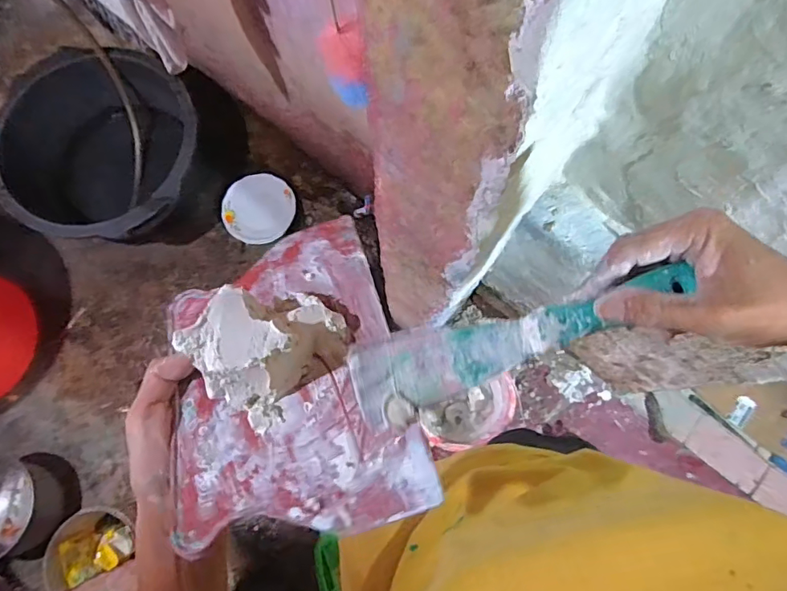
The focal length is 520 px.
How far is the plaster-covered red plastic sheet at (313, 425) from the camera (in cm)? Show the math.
Edge pixels: (287, 235), (380, 526)
Real size ≈ 17.9 cm
Size in the image = sqrt((380 - 287)^2 + (526 - 235)^2) = 305 px
Depth = focal length * real size / size in the image = 520 * 17.9 / 305 = 30.5 cm
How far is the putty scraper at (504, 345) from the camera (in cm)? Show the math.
Edge pixels: (357, 400), (691, 264)
Real size ≈ 20.2 cm
Size in the image = sqrt((691 - 357)^2 + (400 - 264)^2) = 361 px
Depth = focal length * real size / size in the image = 520 * 20.2 / 361 = 29.1 cm
